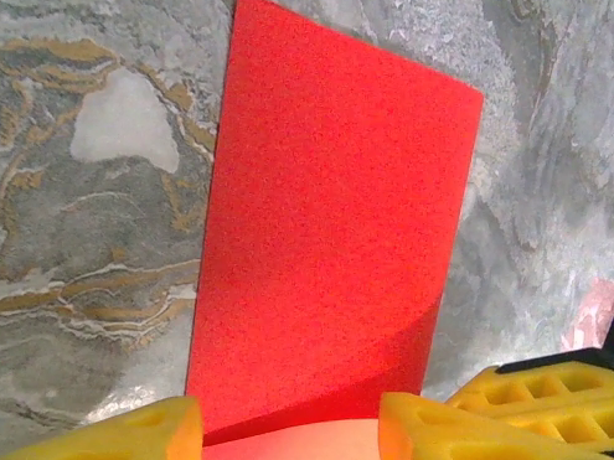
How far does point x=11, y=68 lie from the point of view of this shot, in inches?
2.9 in.
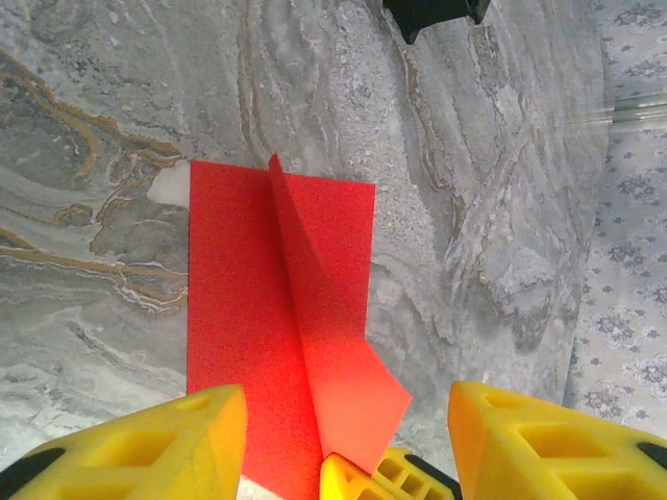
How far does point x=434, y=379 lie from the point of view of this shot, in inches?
11.2 in.
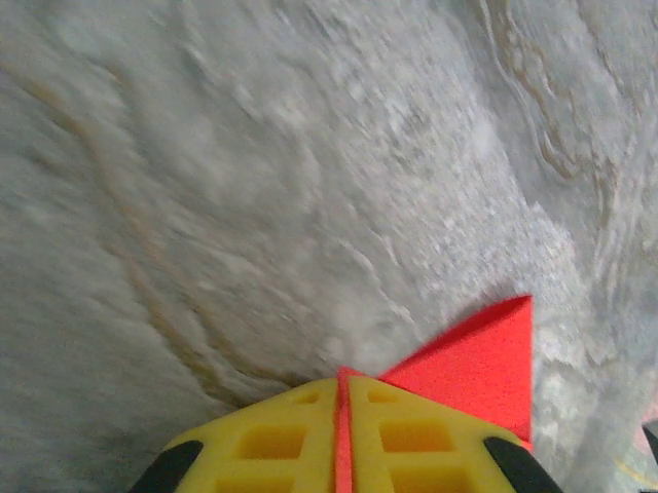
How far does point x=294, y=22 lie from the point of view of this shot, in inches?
3.0 in.
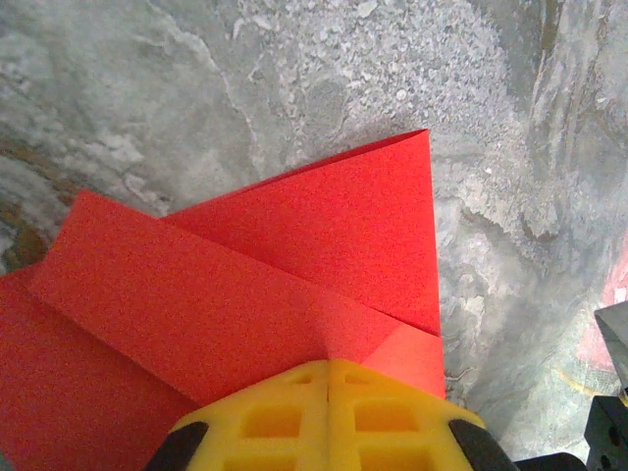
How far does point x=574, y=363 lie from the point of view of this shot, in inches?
8.9 in.
